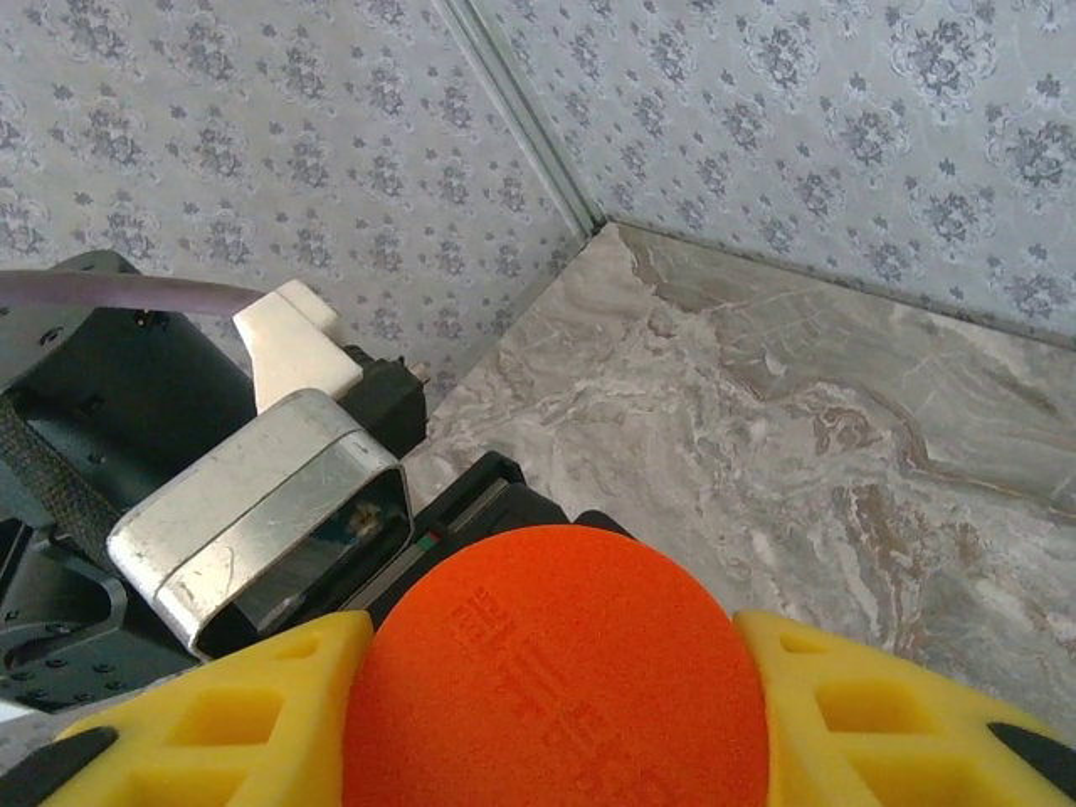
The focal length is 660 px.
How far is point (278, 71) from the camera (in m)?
0.639
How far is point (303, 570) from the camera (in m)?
0.109
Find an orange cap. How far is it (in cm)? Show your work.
Location: (559, 668)
Edge pixels: (363, 666), (754, 666)
Apparent span = 754 - 363 = 391 px
True span ≈ 4.6 cm
Depth = focal length · true span / apparent span = 660 · 4.6 / 391 = 7.8 cm
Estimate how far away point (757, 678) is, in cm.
7.8
